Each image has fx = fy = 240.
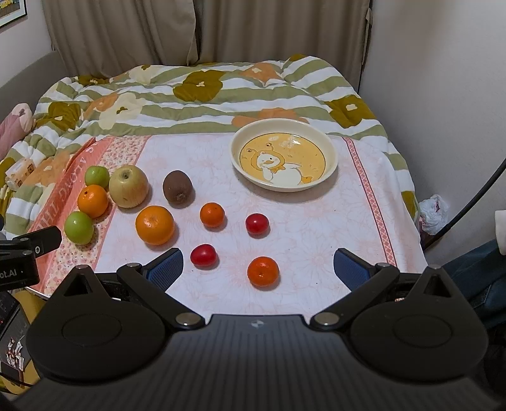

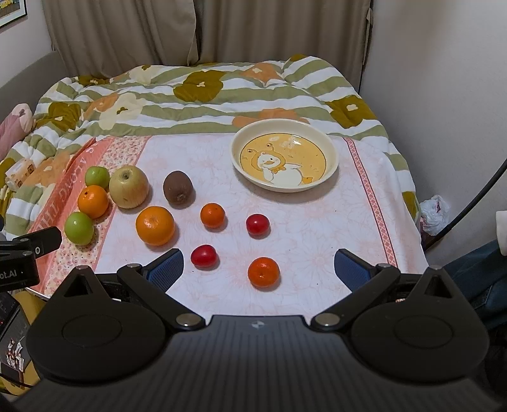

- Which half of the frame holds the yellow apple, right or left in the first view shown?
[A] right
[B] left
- B
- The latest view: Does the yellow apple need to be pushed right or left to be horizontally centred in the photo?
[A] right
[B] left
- A
